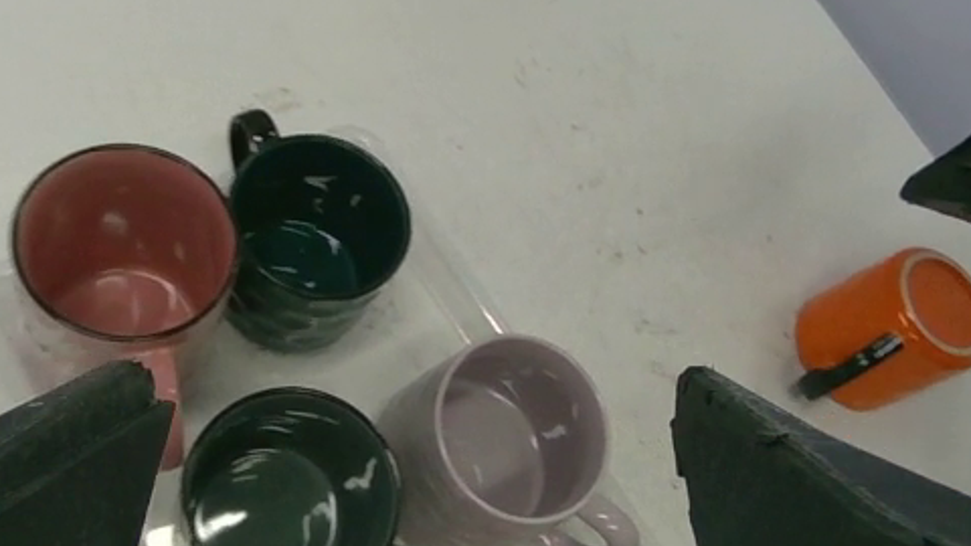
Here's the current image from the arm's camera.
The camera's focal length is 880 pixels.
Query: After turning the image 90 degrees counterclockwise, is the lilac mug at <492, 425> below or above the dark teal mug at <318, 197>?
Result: above
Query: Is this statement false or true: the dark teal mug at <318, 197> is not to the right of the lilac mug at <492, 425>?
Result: true
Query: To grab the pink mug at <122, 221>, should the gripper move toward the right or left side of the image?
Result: left
